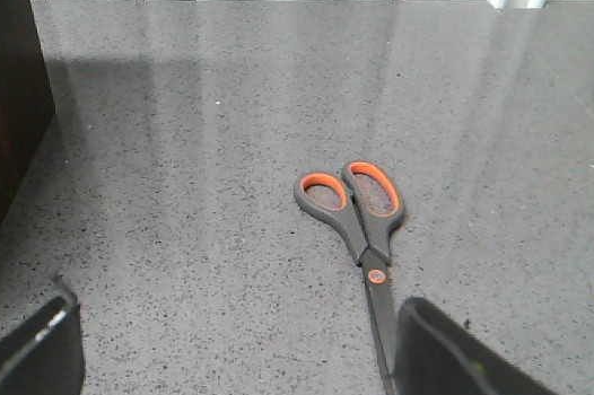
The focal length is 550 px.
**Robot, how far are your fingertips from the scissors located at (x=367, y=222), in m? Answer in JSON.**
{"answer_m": 0.283}

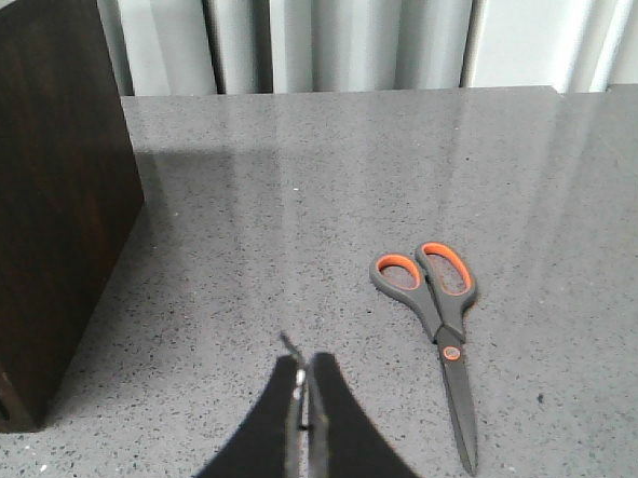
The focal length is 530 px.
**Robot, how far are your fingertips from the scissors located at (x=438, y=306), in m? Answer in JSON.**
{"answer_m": 0.285}

